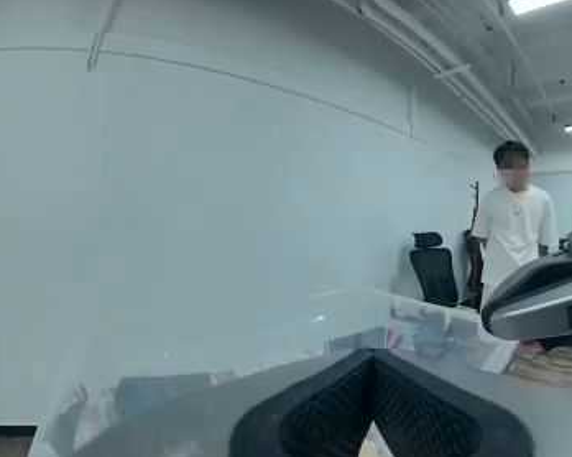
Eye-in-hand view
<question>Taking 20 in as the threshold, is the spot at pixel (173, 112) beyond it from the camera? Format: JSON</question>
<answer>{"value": true}</answer>
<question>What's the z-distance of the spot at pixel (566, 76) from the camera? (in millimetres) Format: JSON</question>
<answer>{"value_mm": 1870}</answer>
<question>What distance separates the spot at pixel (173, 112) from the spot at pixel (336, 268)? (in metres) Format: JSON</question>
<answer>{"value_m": 1.540}</answer>
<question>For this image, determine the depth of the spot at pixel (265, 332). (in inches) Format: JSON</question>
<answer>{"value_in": 21.6}</answer>
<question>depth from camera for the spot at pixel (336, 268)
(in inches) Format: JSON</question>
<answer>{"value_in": 75.9}</answer>
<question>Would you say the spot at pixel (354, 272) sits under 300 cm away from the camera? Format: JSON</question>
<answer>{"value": true}</answer>
